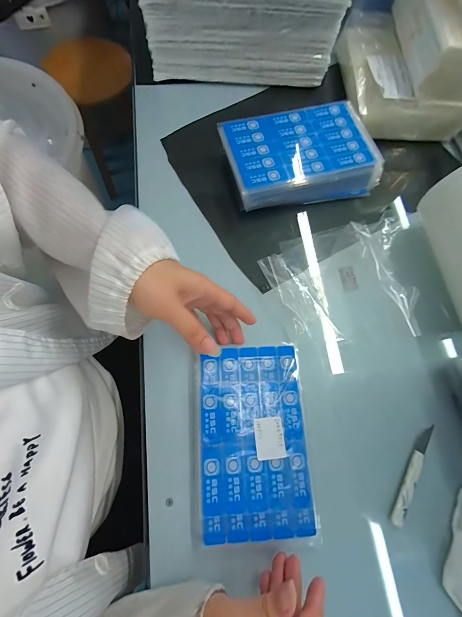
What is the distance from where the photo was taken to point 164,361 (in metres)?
0.331

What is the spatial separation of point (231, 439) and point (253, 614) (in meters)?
0.124

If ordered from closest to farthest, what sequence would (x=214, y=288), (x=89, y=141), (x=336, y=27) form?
(x=214, y=288), (x=336, y=27), (x=89, y=141)

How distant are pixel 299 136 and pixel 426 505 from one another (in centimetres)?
47.7

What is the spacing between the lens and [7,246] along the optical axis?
246mm

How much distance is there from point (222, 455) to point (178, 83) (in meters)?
0.546

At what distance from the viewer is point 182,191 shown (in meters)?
0.646

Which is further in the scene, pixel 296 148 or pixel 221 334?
pixel 296 148

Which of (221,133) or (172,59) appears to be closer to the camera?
(221,133)

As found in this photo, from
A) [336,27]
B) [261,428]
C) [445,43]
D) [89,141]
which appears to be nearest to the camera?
[261,428]

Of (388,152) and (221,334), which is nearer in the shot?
(221,334)

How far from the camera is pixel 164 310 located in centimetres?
22.7

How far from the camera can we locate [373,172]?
38.4 cm

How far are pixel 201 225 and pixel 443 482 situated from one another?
0.654m

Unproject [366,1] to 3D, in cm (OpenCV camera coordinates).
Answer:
(21.2, -47.9, 43.0)

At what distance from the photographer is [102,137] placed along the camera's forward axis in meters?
1.241

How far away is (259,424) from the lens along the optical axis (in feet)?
0.961

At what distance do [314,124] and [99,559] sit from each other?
22.03 inches

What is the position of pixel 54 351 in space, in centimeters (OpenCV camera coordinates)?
(-16.0, 3.9, 25.0)

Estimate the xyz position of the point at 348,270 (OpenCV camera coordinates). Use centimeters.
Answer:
(13.4, -4.4, 31.4)

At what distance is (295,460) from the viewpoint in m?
0.284

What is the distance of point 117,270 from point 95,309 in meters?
0.037

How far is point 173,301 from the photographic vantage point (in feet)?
0.755
